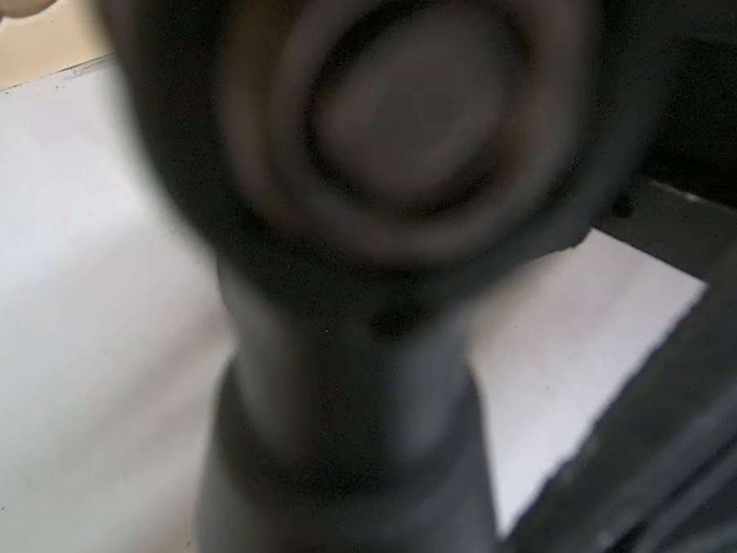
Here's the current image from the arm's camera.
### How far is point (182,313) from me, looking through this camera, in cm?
Around 25.2 centimetres.

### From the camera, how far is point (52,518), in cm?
Around 18.6 centimetres.

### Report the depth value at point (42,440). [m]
Around 0.206 metres.

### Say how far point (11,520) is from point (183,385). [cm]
Around 7.0 centimetres.

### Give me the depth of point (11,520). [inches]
Around 7.3 inches.

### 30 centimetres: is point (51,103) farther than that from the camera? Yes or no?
Yes.

